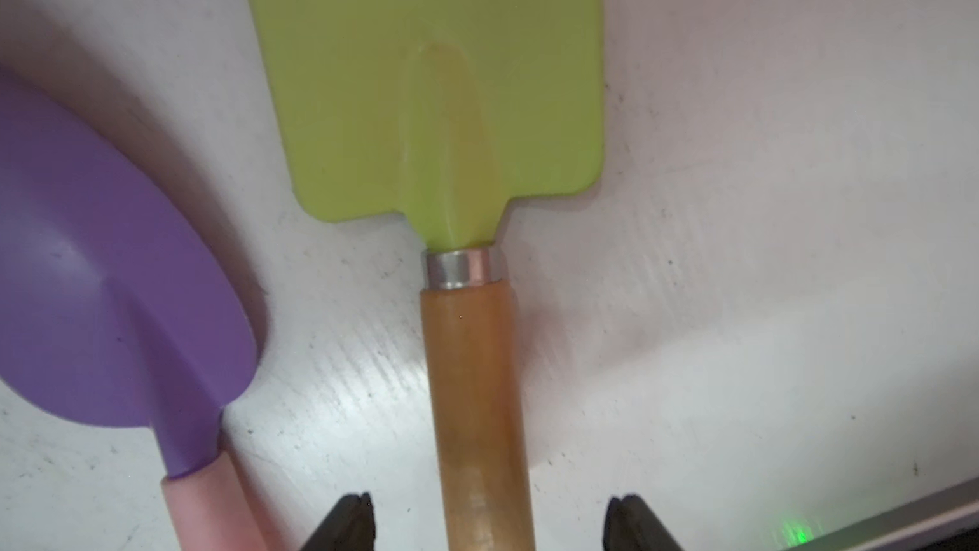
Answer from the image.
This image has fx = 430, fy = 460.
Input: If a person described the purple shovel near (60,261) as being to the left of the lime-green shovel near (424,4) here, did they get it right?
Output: yes
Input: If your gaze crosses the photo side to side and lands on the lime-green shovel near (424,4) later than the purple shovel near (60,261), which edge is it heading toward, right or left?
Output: right
